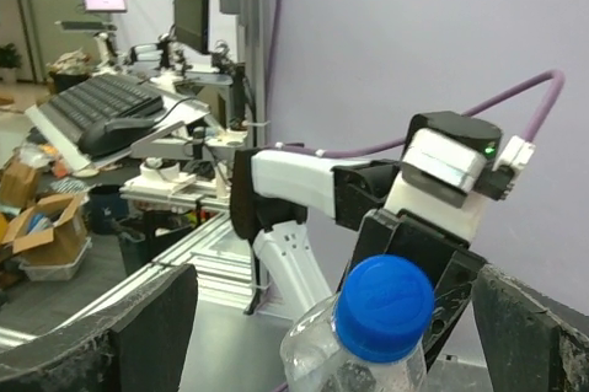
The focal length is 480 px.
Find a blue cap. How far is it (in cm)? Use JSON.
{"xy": [385, 302], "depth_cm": 15.1}
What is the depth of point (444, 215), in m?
0.297
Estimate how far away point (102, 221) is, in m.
2.881
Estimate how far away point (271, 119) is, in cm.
82.5
